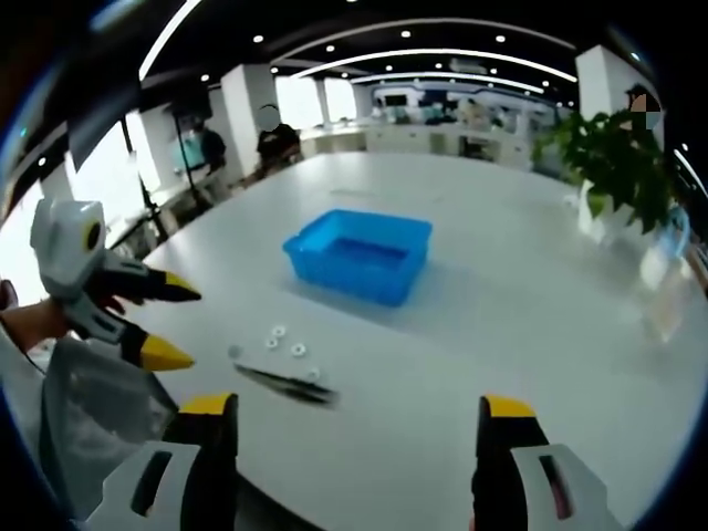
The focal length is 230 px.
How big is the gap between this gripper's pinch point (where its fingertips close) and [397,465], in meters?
0.084

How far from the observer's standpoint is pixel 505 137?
1.738 meters

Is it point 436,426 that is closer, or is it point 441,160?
point 436,426

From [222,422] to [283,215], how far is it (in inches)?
20.16

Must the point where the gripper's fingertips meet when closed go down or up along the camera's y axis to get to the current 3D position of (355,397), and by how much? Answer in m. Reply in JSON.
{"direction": "down", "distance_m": 0.039}

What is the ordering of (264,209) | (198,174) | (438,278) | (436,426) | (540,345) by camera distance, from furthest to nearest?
(198,174)
(264,209)
(438,278)
(540,345)
(436,426)

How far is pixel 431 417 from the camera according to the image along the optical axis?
166mm

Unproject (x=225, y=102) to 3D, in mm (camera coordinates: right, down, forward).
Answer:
(-2104, -2894, 2456)

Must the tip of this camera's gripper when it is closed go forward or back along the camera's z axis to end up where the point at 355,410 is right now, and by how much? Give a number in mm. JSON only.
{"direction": "forward", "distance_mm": 54}

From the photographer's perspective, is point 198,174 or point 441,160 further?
point 198,174

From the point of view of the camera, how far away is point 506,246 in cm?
33.3

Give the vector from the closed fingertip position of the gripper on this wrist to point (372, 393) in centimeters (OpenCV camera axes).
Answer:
(1.0, 3.5, 6.6)

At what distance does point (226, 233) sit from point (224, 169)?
1.949m

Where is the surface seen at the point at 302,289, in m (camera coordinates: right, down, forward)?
(-0.072, 0.008, 0.307)

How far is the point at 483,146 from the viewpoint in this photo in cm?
328.5

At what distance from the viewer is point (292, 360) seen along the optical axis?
0.226m

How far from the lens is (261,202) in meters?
0.622

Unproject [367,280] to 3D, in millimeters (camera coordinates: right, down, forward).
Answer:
(12, -3, 257)

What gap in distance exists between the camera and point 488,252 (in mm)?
323

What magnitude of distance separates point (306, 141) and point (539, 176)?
2725 millimetres

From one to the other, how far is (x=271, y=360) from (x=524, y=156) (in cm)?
257.4

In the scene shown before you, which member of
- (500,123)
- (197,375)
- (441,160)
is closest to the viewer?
(197,375)

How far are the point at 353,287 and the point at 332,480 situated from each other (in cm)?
20.7

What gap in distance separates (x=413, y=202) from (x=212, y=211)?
2.128 feet

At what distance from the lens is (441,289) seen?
0.910 feet

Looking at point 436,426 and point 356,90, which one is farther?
point 356,90

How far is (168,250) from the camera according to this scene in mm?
503
